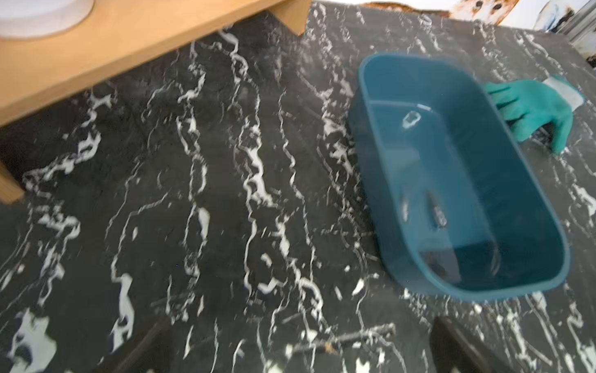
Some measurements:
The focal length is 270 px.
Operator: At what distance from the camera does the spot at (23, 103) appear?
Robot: 18.5 centimetres
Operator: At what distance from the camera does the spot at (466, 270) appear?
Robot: 27.2 centimetres
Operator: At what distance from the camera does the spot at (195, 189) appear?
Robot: 25.7 centimetres
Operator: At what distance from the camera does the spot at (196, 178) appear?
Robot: 26.2 centimetres
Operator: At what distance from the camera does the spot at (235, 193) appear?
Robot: 26.3 centimetres
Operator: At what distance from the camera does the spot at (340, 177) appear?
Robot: 29.5 centimetres
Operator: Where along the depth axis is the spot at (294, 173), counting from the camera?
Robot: 28.6 centimetres
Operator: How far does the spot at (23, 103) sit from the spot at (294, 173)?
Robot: 20.8 centimetres
